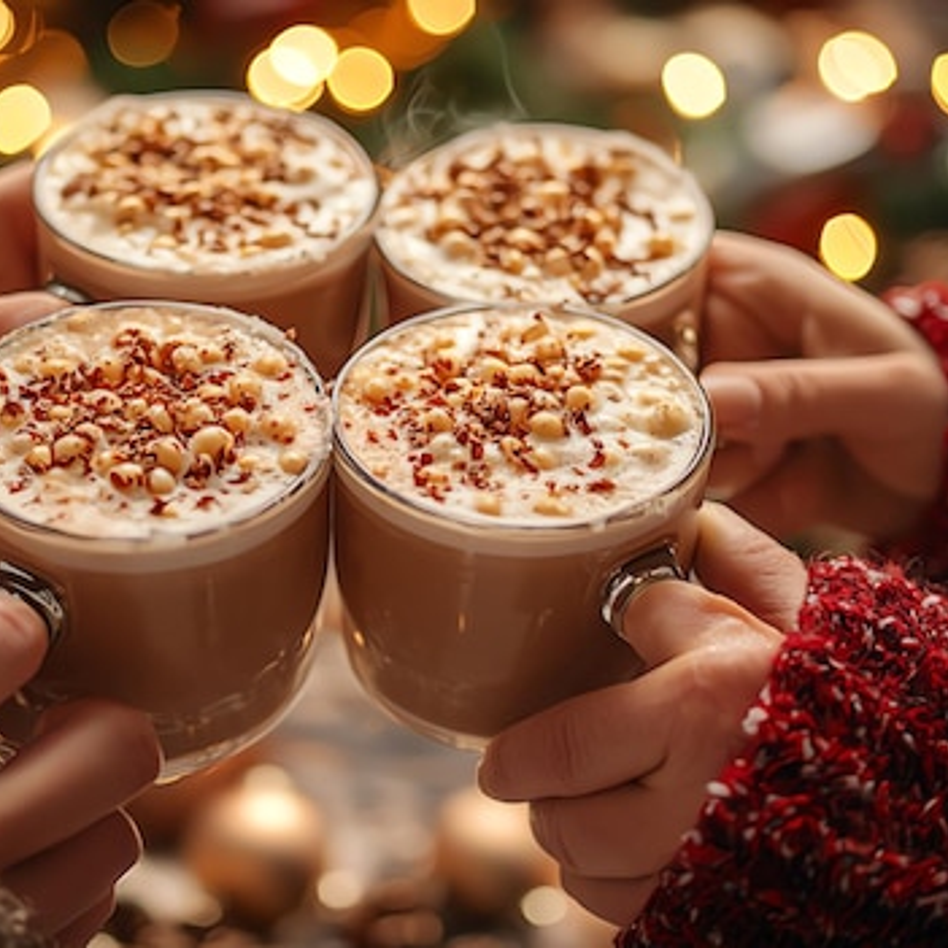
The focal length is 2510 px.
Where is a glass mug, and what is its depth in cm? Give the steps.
Position in the image: (149, 517)
Opposite edges: (106, 306), (198, 765)
Apparent size = sqrt((198 - 106)^2 + (765 - 306)^2) = 468 px
Physical size ≈ 10.3 cm
Distance = focal length * physical size / apparent size = 2510 * 10.3 / 468 = 55.2 cm
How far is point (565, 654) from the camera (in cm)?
56.4
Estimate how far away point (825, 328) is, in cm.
68.0
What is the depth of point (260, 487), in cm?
54.5
